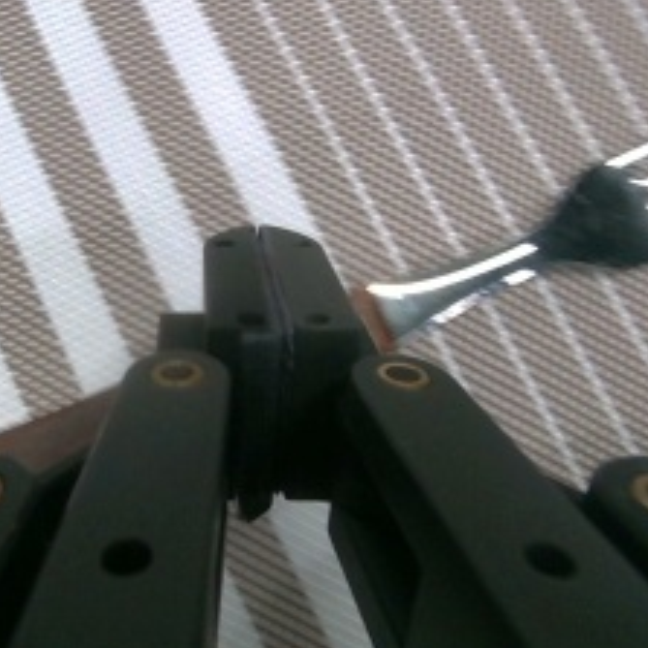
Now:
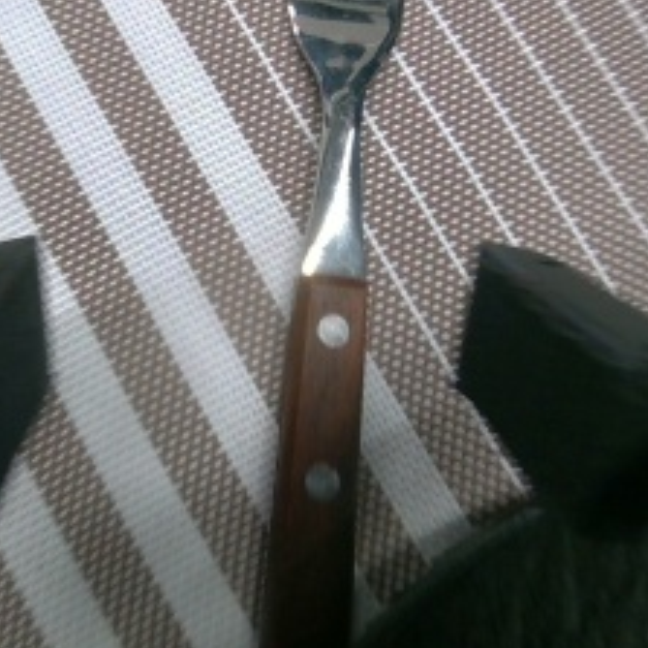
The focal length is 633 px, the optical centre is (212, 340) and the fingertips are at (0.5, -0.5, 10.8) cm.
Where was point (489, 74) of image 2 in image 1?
[521, 103]
